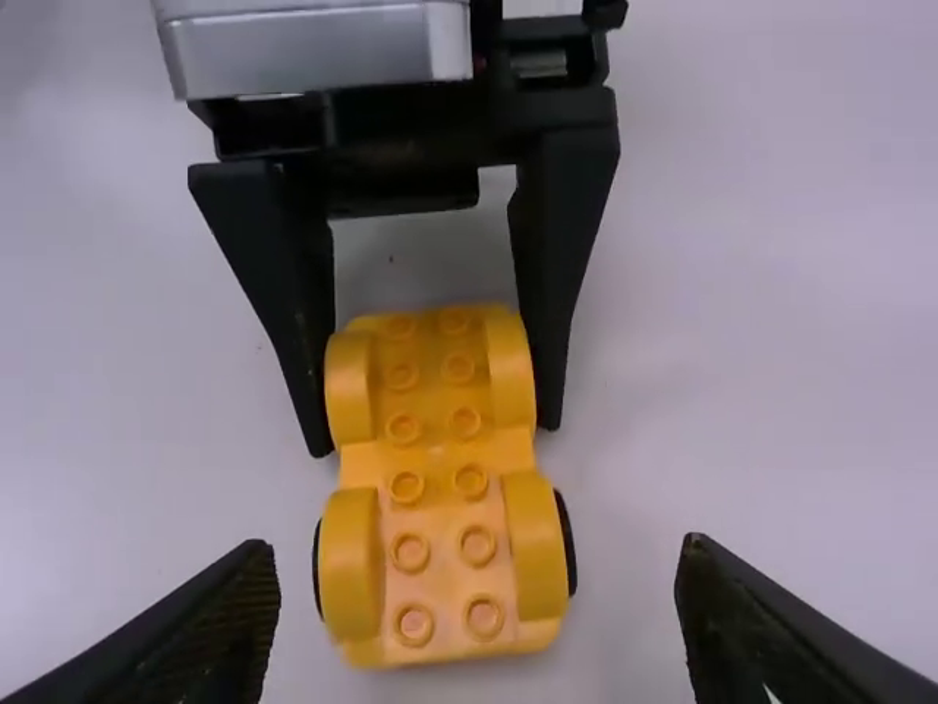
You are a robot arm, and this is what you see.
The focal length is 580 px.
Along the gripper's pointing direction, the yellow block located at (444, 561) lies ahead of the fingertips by 0.029 m.
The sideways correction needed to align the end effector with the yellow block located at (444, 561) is 0.007 m to the left.
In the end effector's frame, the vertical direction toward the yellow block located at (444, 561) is down.
